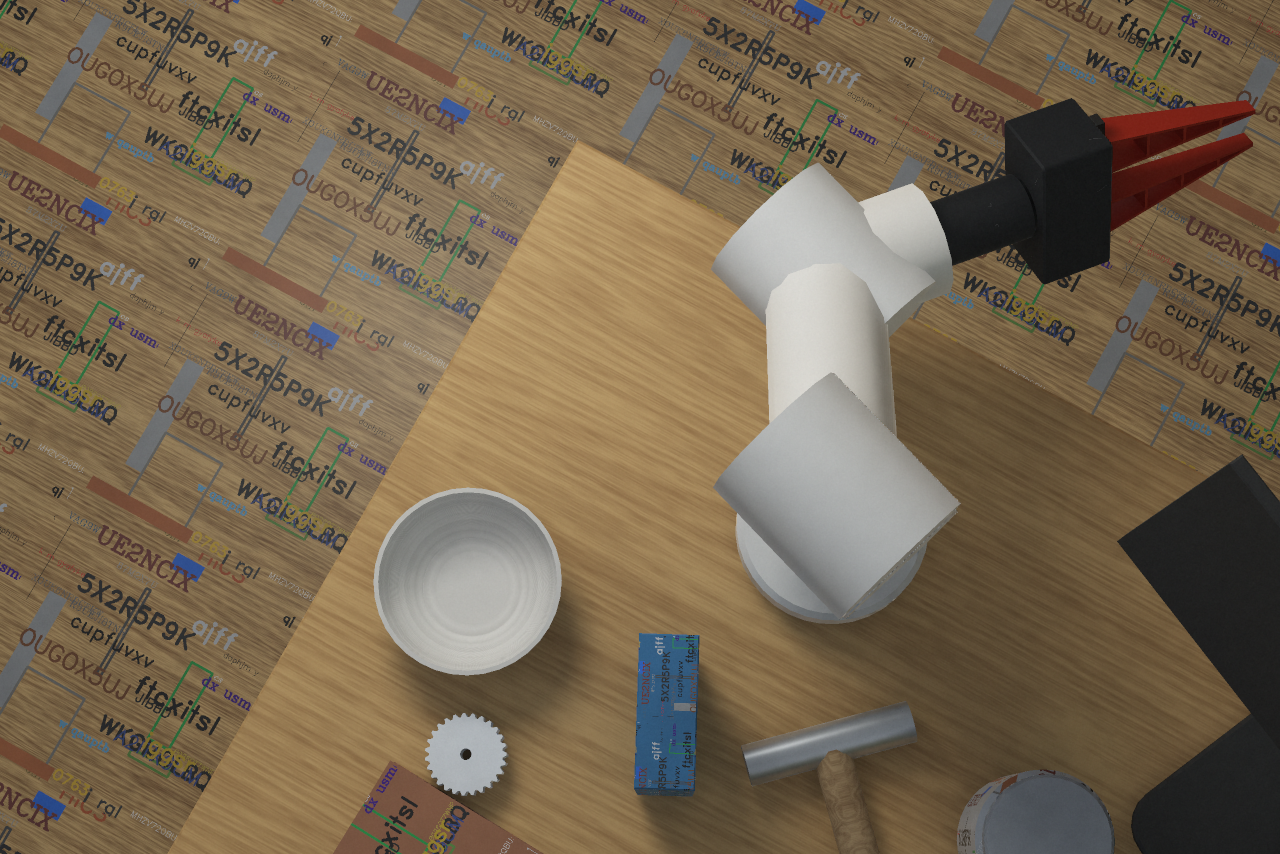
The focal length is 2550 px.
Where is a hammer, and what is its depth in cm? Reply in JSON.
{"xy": [835, 765], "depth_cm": 162.3}
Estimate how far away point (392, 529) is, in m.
1.634
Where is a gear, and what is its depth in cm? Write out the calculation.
Location: (454, 747)
Edge pixels: (440, 784), (492, 725)
Size in the image = √((492 − 440)² + (784 − 725)²) = 79 px
Actual size ≈ 5.0 cm
Distance = focal length × actual size ÷ size in the image = 2550 × 5.0 ÷ 79 = 161.4 cm
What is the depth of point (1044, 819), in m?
1.519
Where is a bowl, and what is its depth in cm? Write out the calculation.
Location: (467, 581)
Edge pixels: (401, 648), (533, 515)
Size in the image = √((533 − 401)² + (648 − 515)²) = 187 px
Actual size ≈ 12.0 cm
Distance = focal length × actual size ÷ size in the image = 2550 × 12.0 ÷ 187 = 163.6 cm
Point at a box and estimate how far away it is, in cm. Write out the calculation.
Location: (666, 714)
Edge pixels: (664, 795), (669, 634)
Size in the image = √((669 − 664)² + (795 − 634)²) = 161 px
Actual size ≈ 9.3 cm
Distance = focal length × actual size ÷ size in the image = 2550 × 9.3 ÷ 161 = 147.3 cm
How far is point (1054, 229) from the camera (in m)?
1.574
